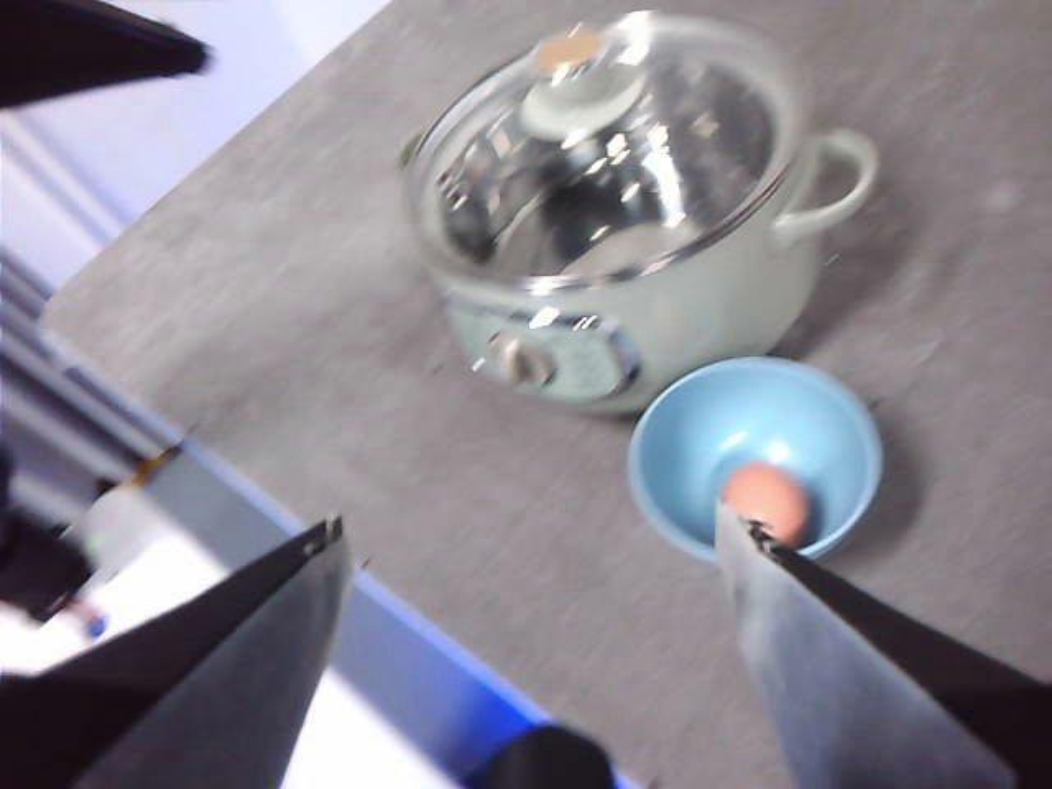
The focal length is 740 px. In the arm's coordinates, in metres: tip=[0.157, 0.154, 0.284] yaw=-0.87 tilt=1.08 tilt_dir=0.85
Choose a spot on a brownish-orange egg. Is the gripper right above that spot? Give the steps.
Brownish-orange egg: at (768, 502)
Spot straight below the gripper: below the picture
Offset right in the picture ≈ 0.061 m
Offset up in the picture ≈ 0.133 m
Picture right, in the arm's axes = (cos(yaw), sin(yaw)) = (cos(-0.87), sin(-0.87)) = (0.645, -0.764)
Picture up, in the arm's axes = (-sin(yaw), cos(yaw)) = (0.764, 0.645)
Move = offset right × picture right + offset up × picture up = 0.061 × (0.645, -0.764) + 0.133 × (0.764, 0.645) = (0.141, 0.039) m
Target = tip + move = (0.157, 0.154) + (0.141, 0.039) = (0.298, 0.193) m
Length of the move = √(0.141² + 0.039²) = 0.146 m
Lined up (within 0.02 m)? 0.146 ≥ 0.02, so no
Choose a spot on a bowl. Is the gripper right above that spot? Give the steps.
Bowl: at (755, 451)
Spot straight below the gripper: below the picture
Offset right in the picture ≈ 0.061 m
Offset up in the picture ≈ 0.180 m
Picture right, in the arm's axes = (cos(yaw), sin(yaw)) = (cos(-0.87), sin(-0.87)) = (0.645, -0.764)
Picture up, in the arm's axes = (-sin(yaw), cos(yaw)) = (0.764, 0.645)
Move = offset right × picture right + offset up × picture up = 0.061 × (0.645, -0.764) + 0.180 × (0.764, 0.645) = (0.177, 0.069) m
Target = tip + move = (0.157, 0.154) + (0.177, 0.069) = (0.334, 0.223) m
Length of the move = √(0.177² + 0.069²) = 0.190 m
Lined up (within 0.02 m)? 0.190 ≥ 0.02, so no
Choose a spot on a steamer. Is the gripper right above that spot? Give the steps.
Steamer: at (633, 216)
Spot straight below the gripper: below the picture
Offset right in the picture ≈ 0.011 m
Offset up in the picture ≈ 0.376 m
Picture right, in the arm's axes = (cos(yaw), sin(yaw)) = (cos(-0.87), sin(-0.87)) = (0.645, -0.764)
Picture up, in the arm's axes = (-sin(yaw), cos(yaw)) = (0.764, 0.645)
Move = offset right × picture right + offset up × picture up = 0.011 × (0.645, -0.764) + 0.376 × (0.764, 0.645) = (0.294, 0.234) m
Target = tip + move = (0.157, 0.154) + (0.294, 0.234) = (0.451, 0.388) m
Length of the move = √(0.294² + 0.234²) = 0.376 m
Lined up (within 0.02 m)? 0.376 ≥ 0.02, so no
